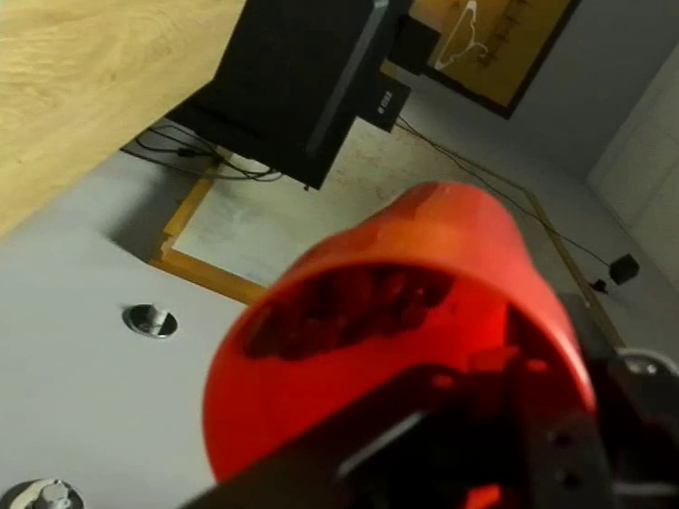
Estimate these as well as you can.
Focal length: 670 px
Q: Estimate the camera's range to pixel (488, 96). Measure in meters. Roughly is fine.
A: Looks like 3.2 m.
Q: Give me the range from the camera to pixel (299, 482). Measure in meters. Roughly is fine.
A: The camera is 0.1 m from pixel (299, 482).
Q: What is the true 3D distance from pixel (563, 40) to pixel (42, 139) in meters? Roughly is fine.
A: That's roughly 2.9 m.
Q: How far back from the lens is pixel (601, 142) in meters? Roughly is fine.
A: Pixel (601, 142) sits about 3.0 m away.
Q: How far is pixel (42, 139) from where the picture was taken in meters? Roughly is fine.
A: It's about 0.4 m away.
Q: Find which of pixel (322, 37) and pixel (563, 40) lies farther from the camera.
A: Pixel (563, 40) lies farther out.
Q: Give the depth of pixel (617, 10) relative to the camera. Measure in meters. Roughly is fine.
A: Approximately 2.8 m.
